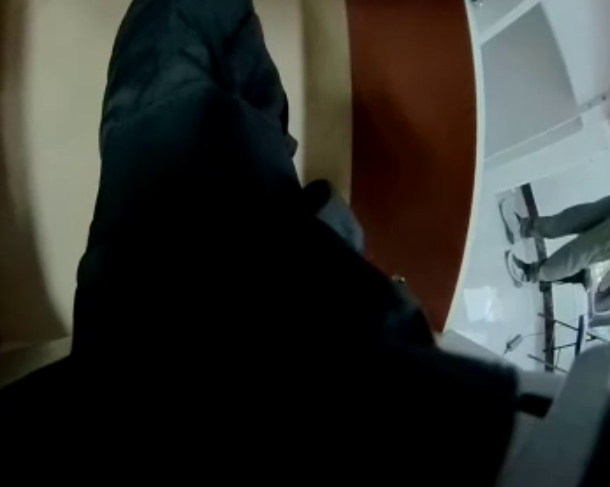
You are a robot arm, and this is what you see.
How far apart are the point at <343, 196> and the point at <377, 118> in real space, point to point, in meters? around 0.066 meters
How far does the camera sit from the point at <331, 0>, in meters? around 0.168 meters
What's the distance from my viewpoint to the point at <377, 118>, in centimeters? around 19.1 centimeters
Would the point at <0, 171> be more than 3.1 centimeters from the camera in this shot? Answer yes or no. yes
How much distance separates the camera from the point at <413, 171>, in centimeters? around 18.0 centimeters
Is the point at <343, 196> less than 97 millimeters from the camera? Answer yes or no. no
